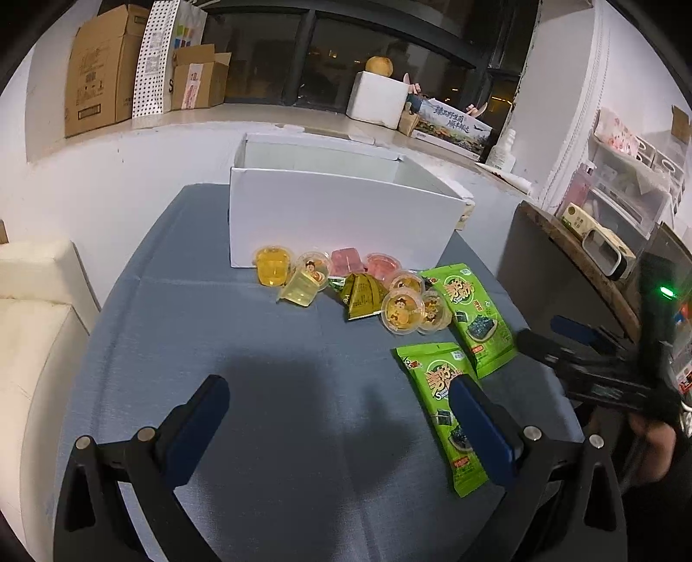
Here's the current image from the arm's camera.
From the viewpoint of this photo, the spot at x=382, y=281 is 29.7 centimeters away.
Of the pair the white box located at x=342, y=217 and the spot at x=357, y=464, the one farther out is the white box located at x=342, y=217.
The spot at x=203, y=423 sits 7.9 centimeters from the camera.
